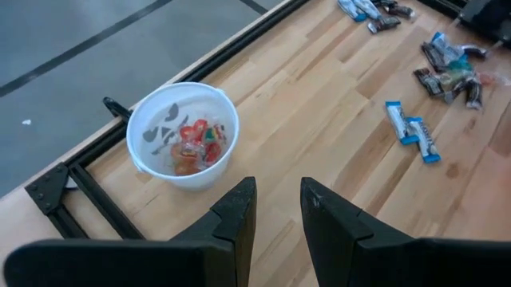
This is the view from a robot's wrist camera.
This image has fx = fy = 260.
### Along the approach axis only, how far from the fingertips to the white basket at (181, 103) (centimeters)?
Roughly 30.5 cm.

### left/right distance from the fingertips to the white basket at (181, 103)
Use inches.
Best guess: 5.1 in left.

